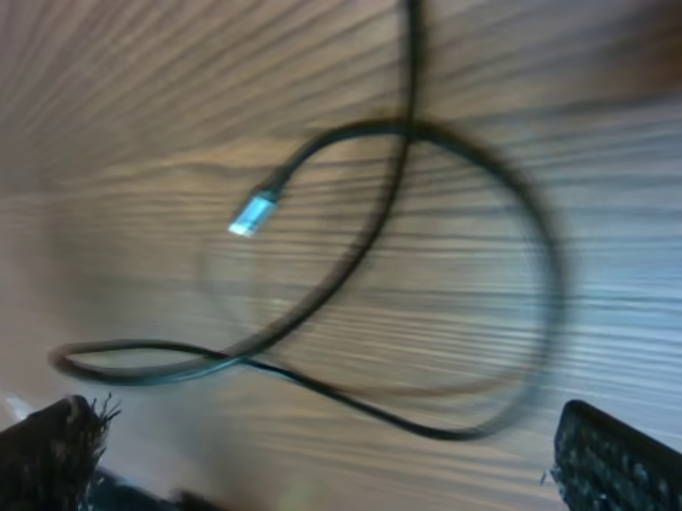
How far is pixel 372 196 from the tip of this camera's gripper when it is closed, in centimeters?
9.7

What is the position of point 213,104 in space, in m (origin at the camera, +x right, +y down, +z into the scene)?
(-0.053, -0.063, 0.189)

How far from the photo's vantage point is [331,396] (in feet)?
0.847

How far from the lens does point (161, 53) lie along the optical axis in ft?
0.618

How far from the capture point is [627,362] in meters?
0.157

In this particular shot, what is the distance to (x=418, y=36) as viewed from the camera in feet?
0.443

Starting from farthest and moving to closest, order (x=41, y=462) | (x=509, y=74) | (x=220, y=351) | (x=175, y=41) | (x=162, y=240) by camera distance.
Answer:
(x=220, y=351) > (x=162, y=240) > (x=175, y=41) > (x=509, y=74) > (x=41, y=462)

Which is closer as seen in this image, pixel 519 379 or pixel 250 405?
pixel 519 379

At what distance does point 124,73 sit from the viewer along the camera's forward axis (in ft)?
0.674

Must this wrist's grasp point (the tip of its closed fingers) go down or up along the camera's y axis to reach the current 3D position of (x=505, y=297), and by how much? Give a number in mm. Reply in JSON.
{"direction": "up", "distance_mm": 19}

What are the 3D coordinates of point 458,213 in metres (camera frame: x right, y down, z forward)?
(0.040, -0.014, 0.159)

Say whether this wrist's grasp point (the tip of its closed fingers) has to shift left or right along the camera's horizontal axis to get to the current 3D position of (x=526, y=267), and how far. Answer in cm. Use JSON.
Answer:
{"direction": "right", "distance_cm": 6.4}

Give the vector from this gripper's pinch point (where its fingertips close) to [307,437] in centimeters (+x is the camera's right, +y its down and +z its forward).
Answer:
(-2.0, 8.4, 20.5)

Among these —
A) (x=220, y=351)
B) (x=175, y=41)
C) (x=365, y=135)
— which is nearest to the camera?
(x=365, y=135)

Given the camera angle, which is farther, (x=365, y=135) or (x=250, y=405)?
(x=250, y=405)

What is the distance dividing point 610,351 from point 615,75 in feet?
0.299

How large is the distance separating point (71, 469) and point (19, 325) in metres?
0.522

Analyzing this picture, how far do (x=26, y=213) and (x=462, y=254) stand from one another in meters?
0.329

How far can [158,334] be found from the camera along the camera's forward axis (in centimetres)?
33.0

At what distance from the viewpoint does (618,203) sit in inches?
5.19

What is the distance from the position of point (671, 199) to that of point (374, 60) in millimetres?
94

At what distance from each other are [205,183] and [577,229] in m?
0.159

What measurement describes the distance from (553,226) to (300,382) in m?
0.173

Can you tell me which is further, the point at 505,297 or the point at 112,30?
the point at 112,30

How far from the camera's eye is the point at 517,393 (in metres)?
0.189

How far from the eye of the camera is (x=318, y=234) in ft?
0.649

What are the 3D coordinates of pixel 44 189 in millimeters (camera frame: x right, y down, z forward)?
(-198, -44, 302)
